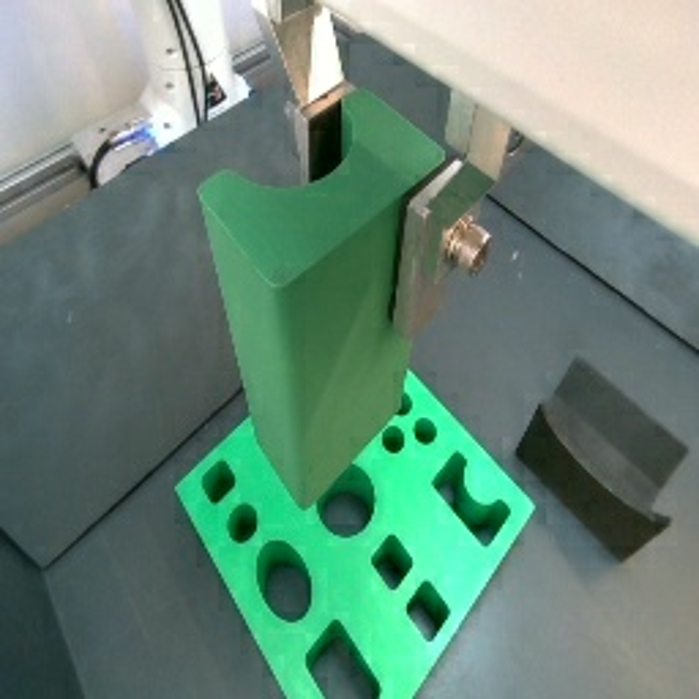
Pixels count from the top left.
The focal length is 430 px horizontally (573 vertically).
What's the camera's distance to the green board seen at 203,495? 38.6 cm
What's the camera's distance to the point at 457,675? 36.2 cm
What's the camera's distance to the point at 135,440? 46.5 cm
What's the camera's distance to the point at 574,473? 39.8 cm
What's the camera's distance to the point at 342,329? 12.2 cm
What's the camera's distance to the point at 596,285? 56.3 cm
